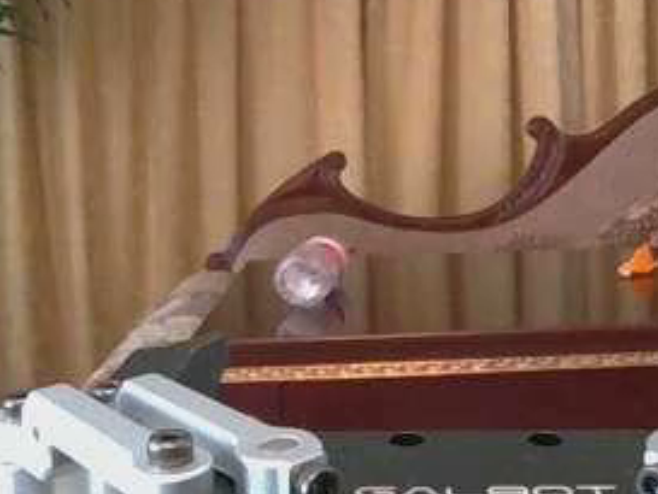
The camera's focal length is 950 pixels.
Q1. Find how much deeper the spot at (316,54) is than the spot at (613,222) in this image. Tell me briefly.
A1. Approximately 2.3 ft.

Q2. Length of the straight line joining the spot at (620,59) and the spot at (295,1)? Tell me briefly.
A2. Roughly 3.5 ft.

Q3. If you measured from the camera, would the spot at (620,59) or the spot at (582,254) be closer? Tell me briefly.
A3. The spot at (582,254) is nearer.

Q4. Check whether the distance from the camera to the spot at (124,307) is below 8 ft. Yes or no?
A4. no

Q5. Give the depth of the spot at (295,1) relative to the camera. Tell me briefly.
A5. About 9.9 ft.

